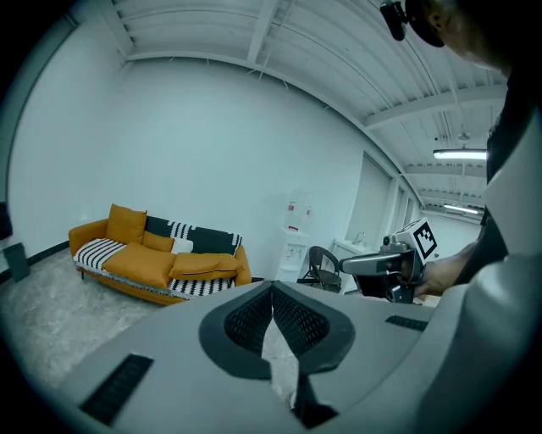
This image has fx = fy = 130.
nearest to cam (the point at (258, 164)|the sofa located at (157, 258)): The sofa located at (157, 258).
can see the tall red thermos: False.
